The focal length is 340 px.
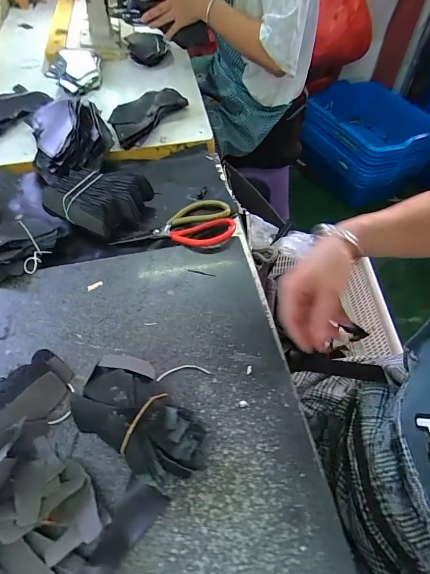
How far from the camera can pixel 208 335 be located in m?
0.414

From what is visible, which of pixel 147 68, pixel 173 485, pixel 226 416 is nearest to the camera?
pixel 173 485

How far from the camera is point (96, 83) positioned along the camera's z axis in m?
0.802

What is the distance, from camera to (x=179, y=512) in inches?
12.17

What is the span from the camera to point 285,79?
2.742 feet

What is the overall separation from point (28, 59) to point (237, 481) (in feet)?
3.781

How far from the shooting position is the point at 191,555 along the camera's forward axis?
291mm

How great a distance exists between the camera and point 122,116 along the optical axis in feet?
2.187

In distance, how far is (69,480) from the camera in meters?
0.317

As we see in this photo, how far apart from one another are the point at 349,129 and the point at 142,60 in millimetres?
1199

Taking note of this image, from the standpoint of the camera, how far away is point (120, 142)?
0.641m

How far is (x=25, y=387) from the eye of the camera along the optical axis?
357mm

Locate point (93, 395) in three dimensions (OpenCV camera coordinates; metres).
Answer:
(-0.112, 0.100, 0.310)

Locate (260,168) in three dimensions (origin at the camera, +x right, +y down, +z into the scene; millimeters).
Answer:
(156, -406, 1155)

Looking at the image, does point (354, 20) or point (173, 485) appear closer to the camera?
point (173, 485)

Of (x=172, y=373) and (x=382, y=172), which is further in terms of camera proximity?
(x=382, y=172)

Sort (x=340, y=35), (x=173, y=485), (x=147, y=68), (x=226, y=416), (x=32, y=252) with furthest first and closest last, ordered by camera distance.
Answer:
(x=340, y=35), (x=147, y=68), (x=32, y=252), (x=226, y=416), (x=173, y=485)

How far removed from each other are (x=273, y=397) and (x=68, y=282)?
31.2cm

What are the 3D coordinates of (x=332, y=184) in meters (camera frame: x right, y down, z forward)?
(0.612, -0.535, 1.754)

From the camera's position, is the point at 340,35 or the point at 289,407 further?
the point at 340,35

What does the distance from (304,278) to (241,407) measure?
0.158 m

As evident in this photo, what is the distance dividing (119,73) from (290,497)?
3.190 feet

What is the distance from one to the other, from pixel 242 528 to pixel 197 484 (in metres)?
0.054
